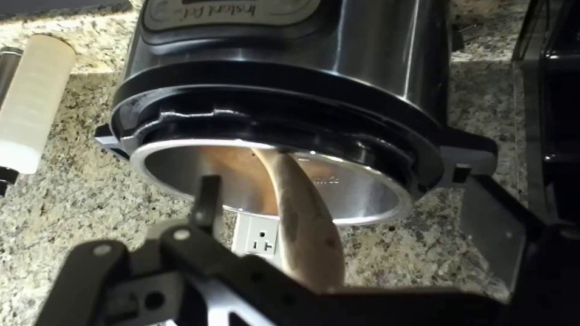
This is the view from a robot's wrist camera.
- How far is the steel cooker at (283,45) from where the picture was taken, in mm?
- 220 millimetres.
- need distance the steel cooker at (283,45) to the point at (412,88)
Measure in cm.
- 7.8 centimetres.
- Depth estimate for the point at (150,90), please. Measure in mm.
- 237 millimetres.
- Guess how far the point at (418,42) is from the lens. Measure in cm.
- 26.4 centimetres.
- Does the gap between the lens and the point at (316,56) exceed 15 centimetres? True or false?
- True.
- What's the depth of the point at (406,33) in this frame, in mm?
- 255 millimetres.
